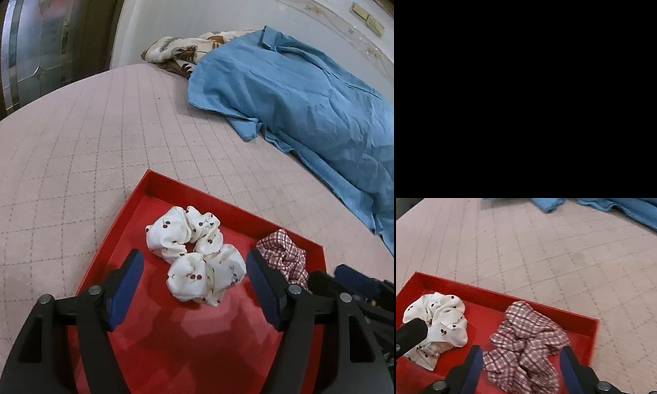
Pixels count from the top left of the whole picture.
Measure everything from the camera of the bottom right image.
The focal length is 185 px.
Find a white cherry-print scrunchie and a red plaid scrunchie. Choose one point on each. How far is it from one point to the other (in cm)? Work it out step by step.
White cherry-print scrunchie: pixel (439, 322), depth ~ 17.0 cm
Red plaid scrunchie: pixel (524, 355), depth ~ 14.5 cm
Gap across the image ~ 8.6 cm
Depth gap = 17.0 - 14.5 = 2.5 cm
Distance = sqrt(gap across the image**2 + depth gap**2) = sqrt(8.6**2 + 2.5**2) = 9.0 cm
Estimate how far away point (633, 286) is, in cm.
21.3
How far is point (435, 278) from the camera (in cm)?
20.9
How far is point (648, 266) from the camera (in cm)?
23.0
